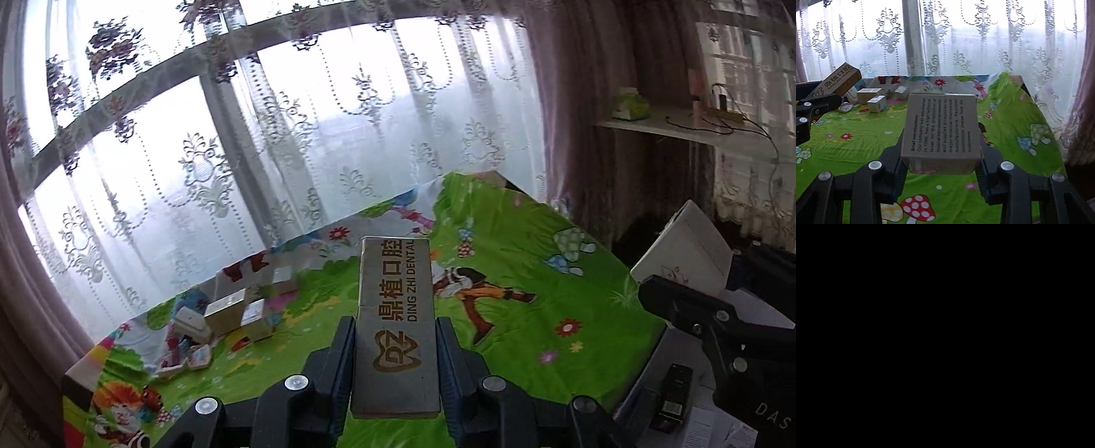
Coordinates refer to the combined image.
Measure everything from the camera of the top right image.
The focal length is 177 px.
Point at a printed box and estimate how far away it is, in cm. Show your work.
Position in the image: (942, 134)
Edge pixels: (903, 133), (981, 134)
Size in pixels = sqrt((981 - 903)**2 + (134 - 133)**2) = 78 px
Actual size ~ 4.0 cm
Depth = focal length * actual size / size in pixels = 177 * 4.0 / 78 = 9.1 cm
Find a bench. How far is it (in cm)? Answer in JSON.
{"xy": [1016, 132], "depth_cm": 37.2}
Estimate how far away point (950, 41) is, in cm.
75.5
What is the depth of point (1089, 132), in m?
0.686
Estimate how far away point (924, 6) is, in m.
0.711
